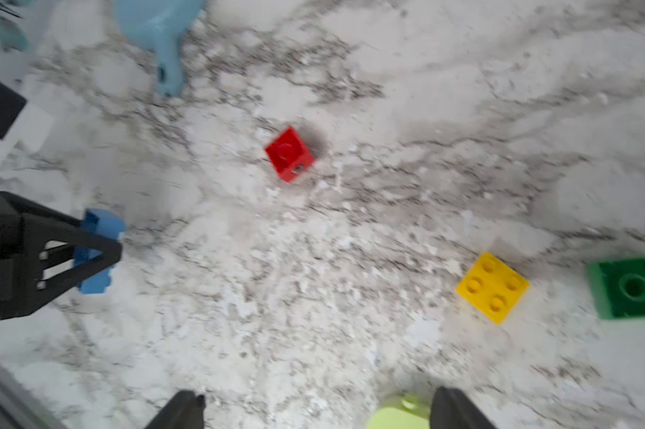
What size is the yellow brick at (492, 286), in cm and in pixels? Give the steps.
Real size ≈ 3.2 cm
Opposite edges: (476, 308), (508, 266)
Size in the image = √((508 - 476)² + (308 - 266)²) = 53 px
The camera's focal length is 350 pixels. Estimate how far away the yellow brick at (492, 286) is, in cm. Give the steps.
Distance from the camera = focal length · real size / size in the image = 350 · 3.2 / 53 = 21.1 cm
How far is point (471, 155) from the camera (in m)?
0.268
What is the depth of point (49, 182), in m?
0.451
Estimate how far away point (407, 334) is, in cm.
25.7
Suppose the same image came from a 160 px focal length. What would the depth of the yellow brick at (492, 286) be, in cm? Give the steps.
Distance from the camera = focal length · real size / size in the image = 160 · 3.2 / 53 = 9.7 cm
